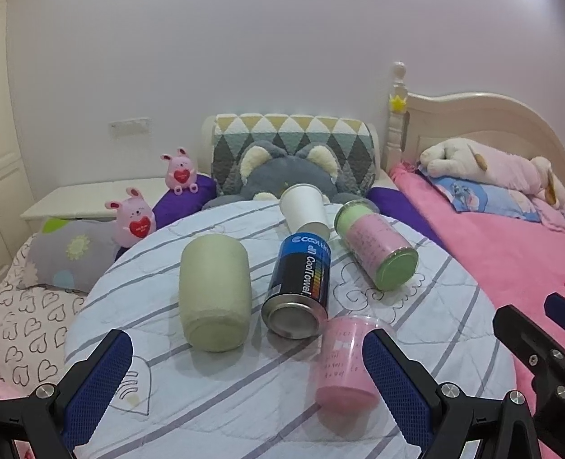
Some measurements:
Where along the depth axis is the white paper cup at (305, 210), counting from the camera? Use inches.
The white paper cup at (305, 210) sits about 15.4 inches away.

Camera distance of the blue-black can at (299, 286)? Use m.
I'd estimate 0.247 meters.

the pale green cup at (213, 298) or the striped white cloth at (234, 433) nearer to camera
Should be the striped white cloth.

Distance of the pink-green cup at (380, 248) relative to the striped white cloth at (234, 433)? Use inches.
It's about 9.8 inches.

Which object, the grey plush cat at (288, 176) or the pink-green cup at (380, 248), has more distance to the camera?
The grey plush cat is the more distant one.

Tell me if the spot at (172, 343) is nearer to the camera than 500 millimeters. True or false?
True.

